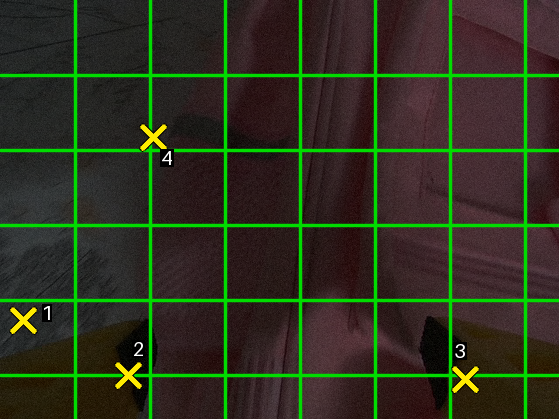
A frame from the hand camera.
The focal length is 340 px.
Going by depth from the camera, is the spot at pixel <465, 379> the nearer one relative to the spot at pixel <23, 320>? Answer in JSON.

{"estimate": true}

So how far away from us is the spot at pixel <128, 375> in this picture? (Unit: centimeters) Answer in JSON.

{"estimate_cm": 8.0}

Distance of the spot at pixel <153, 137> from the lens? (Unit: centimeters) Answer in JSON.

{"estimate_cm": 17.6}

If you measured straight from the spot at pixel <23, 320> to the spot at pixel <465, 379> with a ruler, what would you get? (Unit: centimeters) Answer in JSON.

{"estimate_cm": 17.6}

